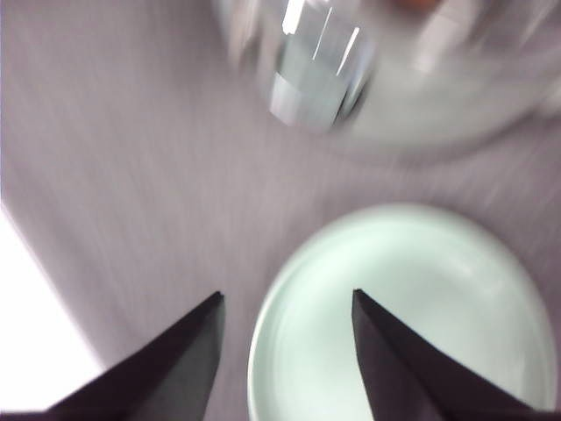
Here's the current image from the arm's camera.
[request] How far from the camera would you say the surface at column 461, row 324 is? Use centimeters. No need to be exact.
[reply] Its depth is about 28 centimeters.
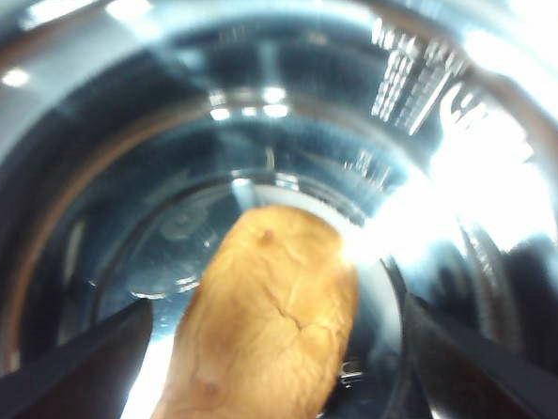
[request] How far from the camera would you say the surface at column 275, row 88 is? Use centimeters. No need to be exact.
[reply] Its depth is about 16 centimeters.
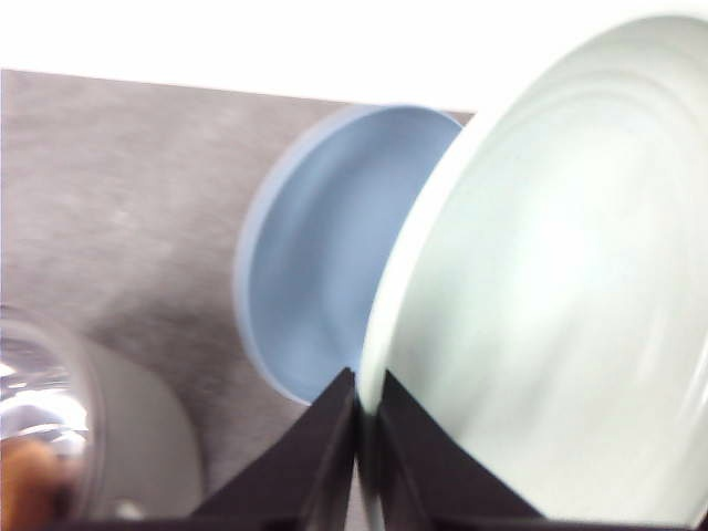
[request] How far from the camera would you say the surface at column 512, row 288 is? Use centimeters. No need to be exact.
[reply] Its depth is about 16 centimeters.
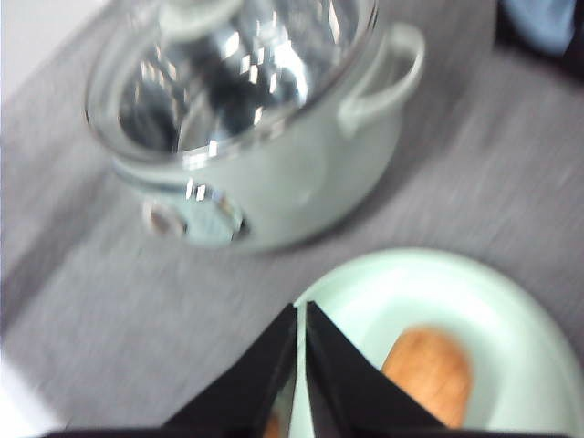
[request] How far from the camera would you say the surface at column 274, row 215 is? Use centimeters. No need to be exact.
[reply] Its depth is about 30 centimeters.
